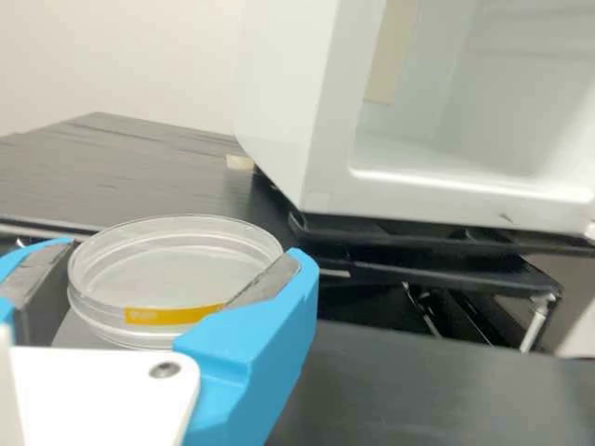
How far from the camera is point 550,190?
1.290 feet

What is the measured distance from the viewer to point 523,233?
390 mm

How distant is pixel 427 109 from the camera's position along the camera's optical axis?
58.8 centimetres

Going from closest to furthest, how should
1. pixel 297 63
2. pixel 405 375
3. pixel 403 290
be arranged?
1. pixel 405 375
2. pixel 297 63
3. pixel 403 290

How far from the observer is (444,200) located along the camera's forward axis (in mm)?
343

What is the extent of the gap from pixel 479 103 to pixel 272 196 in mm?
282

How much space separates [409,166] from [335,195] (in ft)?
0.500

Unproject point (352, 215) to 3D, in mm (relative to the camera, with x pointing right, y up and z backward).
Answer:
(43, 6, -325)

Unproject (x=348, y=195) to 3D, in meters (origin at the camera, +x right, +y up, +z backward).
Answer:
(0.038, 0.020, -0.315)

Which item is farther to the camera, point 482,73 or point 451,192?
point 482,73

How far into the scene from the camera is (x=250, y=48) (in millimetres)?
491

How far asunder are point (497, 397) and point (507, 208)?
0.194 m

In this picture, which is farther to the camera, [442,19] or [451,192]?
[442,19]

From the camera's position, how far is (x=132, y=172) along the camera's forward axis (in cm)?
47.3

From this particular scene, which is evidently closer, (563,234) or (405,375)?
(405,375)

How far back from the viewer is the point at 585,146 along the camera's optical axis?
0.385 m

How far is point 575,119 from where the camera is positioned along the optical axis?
395mm

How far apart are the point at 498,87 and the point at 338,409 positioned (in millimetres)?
443

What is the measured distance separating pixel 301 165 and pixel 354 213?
0.057m

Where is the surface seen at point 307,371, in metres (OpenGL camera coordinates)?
(0.005, -0.075, -0.212)

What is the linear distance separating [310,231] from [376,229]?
5.8 cm

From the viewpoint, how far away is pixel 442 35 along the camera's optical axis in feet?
1.814

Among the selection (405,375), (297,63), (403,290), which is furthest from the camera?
(403,290)
